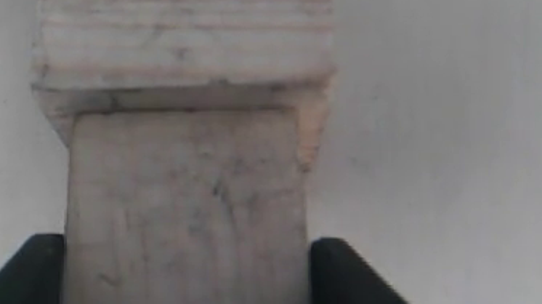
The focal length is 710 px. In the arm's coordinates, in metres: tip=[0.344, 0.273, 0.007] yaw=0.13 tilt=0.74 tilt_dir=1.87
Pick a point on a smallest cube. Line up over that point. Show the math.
Smallest cube: at (186, 227)
Going straight down, the gripper lands at: (180, 280)
Gap right in the image ≈ 0.002 m
Gap up in the image ≈ 0.007 m
Image right, in the arm's axes = (cos(yaw), sin(yaw)) = (cos(0.13), sin(0.13)) = (0.992, 0.130)
Image up, in the arm's axes = (-sin(yaw), cos(yaw)) = (-0.130, 0.992)
Move = gap right × image right + gap up × image up = 0.002 × (0.992, 0.130) + 0.007 × (-0.130, 0.992) = (0.001, 0.007) m
Goal = tip + move = (0.344, 0.273) + (0.001, 0.007) = (0.345, 0.280) m
Distance to move = √(0.001² + 0.007²) = 0.007 m
Already lined up (within 0.02 m)? 0.007 < 0.02, so yes
